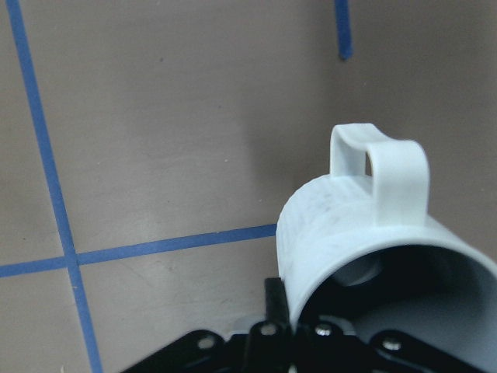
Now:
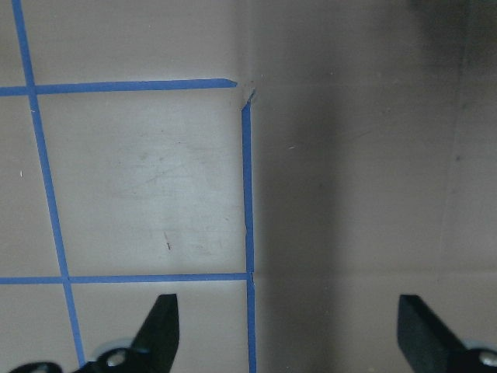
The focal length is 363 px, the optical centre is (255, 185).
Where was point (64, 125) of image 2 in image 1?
[116, 299]
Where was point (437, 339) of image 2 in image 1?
on the gripper
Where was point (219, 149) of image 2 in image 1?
hidden
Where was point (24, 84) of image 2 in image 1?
[61, 254]
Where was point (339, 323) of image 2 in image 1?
out of view
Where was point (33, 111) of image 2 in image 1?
[74, 286]
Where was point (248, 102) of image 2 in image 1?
hidden
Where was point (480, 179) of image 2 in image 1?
out of view
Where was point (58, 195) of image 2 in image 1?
out of view
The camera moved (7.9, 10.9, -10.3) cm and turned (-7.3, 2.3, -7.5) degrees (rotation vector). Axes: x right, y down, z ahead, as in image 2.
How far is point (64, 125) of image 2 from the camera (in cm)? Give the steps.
In image 1: (116, 299)
Lens distortion: small
Corrected for the turn = (116, 299) rotated by (7.3, -2.3, 7.5) degrees = (93, 232)
Shift in y = 232 - 125 = 107 px
Pixels from centre = 232 - 185 = 47 px
Depth = (focal length · move down - pixels from centre · move ahead) / shift = (363 · 10.9 - 47 · (-10.3)) / 107 = (3956.7 - (-484.1)) / 107 = 4440.8 / 107 = 41.5 cm
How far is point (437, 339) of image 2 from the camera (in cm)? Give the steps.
In image 1: it moves with the camera, so can't triangulate
Estimated depth ≈ 10.3 cm
